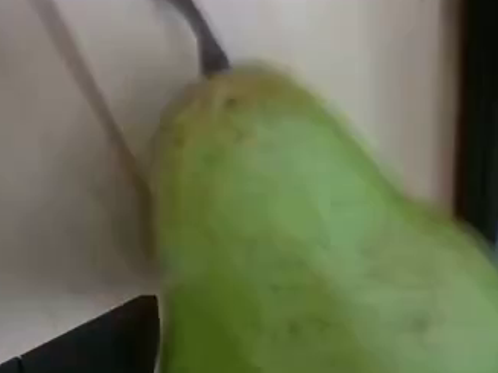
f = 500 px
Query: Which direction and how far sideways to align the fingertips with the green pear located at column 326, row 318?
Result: 4 millimeters to the left, approximately.
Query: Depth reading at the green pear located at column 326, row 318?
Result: 75 millimeters.
